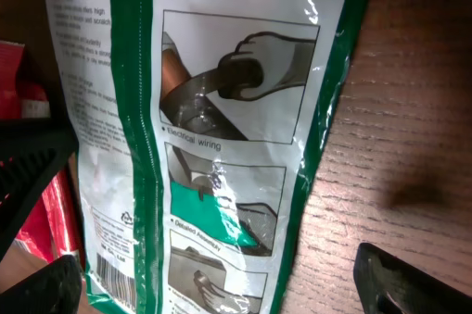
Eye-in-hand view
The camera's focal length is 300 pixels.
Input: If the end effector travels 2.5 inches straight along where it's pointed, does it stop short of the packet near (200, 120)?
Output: No
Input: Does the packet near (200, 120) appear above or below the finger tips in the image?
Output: Above
